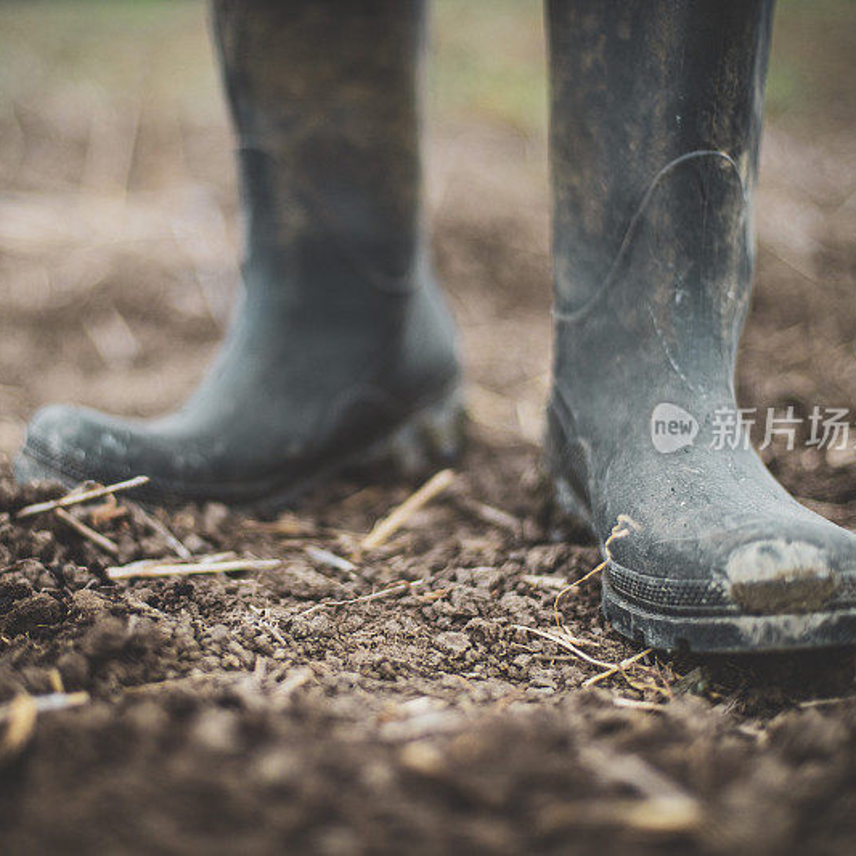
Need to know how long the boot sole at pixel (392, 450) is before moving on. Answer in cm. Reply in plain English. That's around 29.6 cm.
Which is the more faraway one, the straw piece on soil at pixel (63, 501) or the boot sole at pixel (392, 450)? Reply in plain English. The boot sole is further away.
